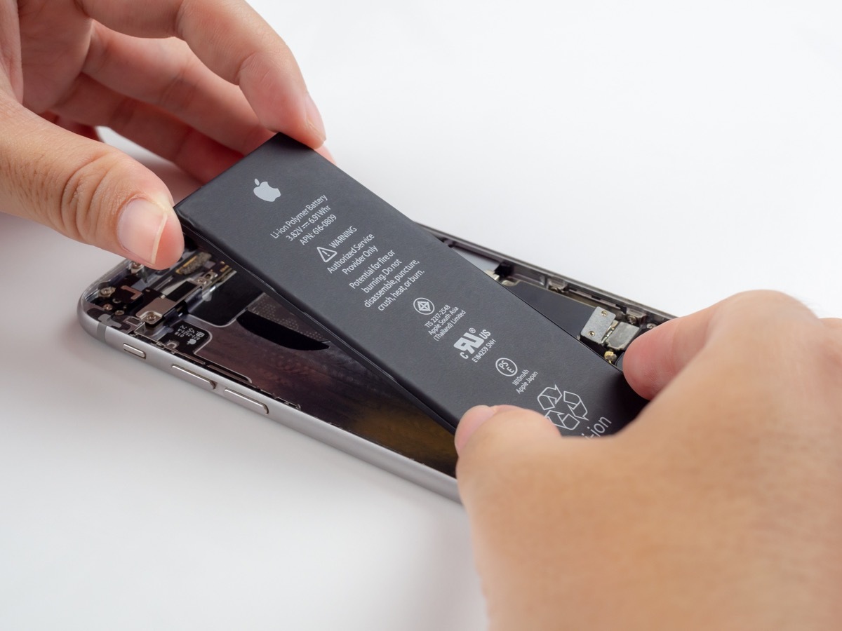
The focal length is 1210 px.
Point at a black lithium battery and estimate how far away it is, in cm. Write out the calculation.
Position in the image: (398, 293)
Edges: (210, 181), (620, 428)
Size in the image = √((620 - 210)² + (428 - 181)²) = 479 px
Actual size ≈ 8.9 cm
Depth = focal length × actual size / size in the image = 1210 × 8.9 / 479 = 22.5 cm
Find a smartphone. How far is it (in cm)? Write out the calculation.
Position in the image: (313, 367)
Edges: (81, 324), (620, 367)
Size in the image = √((620 - 81)² + (367 - 324)²) = 541 px
Actual size ≈ 10.7 cm
Depth = focal length × actual size / size in the image = 1210 × 10.7 / 541 = 23.9 cm
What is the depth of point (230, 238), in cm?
22.4
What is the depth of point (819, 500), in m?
0.15
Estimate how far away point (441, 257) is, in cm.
23.4
